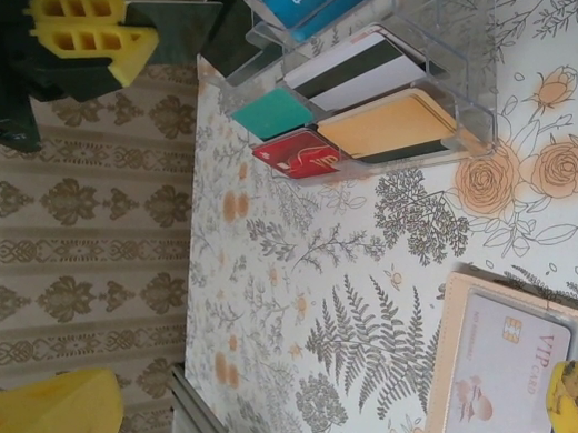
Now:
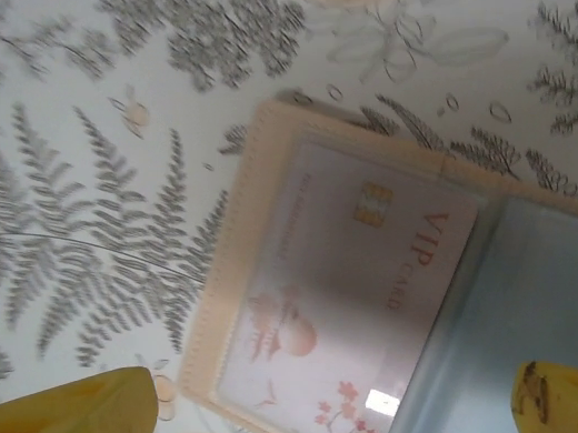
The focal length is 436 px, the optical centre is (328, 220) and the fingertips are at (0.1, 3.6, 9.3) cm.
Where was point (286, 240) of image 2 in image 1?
[470, 349]
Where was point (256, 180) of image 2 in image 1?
[452, 315]
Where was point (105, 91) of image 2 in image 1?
[381, 267]
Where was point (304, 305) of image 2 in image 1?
[483, 388]
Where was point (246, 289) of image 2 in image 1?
[453, 377]
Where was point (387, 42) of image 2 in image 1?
[512, 235]
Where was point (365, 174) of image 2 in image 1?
[505, 312]
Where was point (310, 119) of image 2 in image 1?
[475, 281]
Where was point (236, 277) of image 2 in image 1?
[448, 369]
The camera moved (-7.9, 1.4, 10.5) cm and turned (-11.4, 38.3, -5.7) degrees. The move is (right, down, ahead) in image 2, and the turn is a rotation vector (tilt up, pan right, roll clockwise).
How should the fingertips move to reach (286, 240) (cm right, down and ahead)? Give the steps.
In image 1: (470, 349)
Lens distortion: small
Without the rotation = (470, 349) rotated by (11.4, -38.3, 5.7) degrees = (158, 256)
Disparity in x = 158 - 286 = -128 px
Pixels from centre = 158 - 328 = -170 px
Depth = (focal length * move right - pixels from centre * move ahead) / disparity = (436 * (-7.9) - (-170) * 10.5) / (-128) = (-3444.4 - (-1785)) / (-128) = -1659.4 / (-128) = 13.0 cm
Right of the camera = (x - centre x) * depth / focal length = (286 - 328) * 13.0 / 436 = -1.3 cm
Down from the camera = (y - centre y) * depth / focal length = (240 - 220) * 13.0 / 436 = 0.6 cm
From the fingertips = (right, down, depth) - fingertips = (-1.3, 0.6, 13.0) - (0.1, 3.6, 9.3) = (-1.4, -3.0, 3.7) cm
Between the fingers? no
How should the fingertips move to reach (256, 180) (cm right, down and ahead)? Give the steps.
In image 1: (452, 315)
Lens distortion: small
Without the rotation = (452, 315) rotated by (11.4, -38.3, 5.7) degrees = (142, 223)
Disparity in x = 142 - 256 = -114 px
Pixels from centre = 142 - 328 = -186 px
Depth = (focal length * move right - pixels from centre * move ahead) / disparity = (436 * (-7.9) - (-186) * 10.5) / (-114) = (-3444.4 - (-1953)) / (-114) = -1491.4 / (-114) = 13.1 cm
Right of the camera = (x - centre x) * depth / focal length = (256 - 328) * 13.1 / 436 = -2.2 cm
Down from the camera = (y - centre y) * depth / focal length = (180 - 220) * 13.1 / 436 = -1.2 cm
From the fingertips = (right, down, depth) - fingertips = (-2.2, -1.2, 13.1) - (0.1, 3.6, 9.3) = (-2.3, -4.8, 3.8) cm
Between the fingers? no
